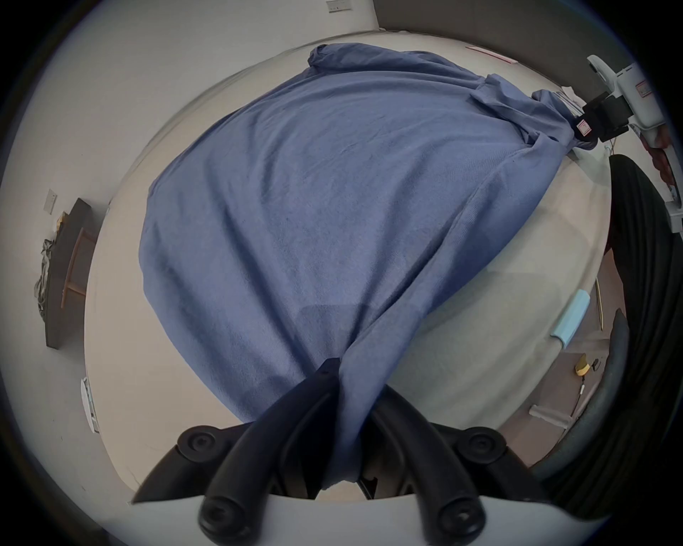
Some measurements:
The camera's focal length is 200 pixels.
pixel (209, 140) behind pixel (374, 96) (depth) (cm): 5.3
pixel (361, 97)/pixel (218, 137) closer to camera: pixel (361, 97)
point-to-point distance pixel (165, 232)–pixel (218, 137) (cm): 19.4
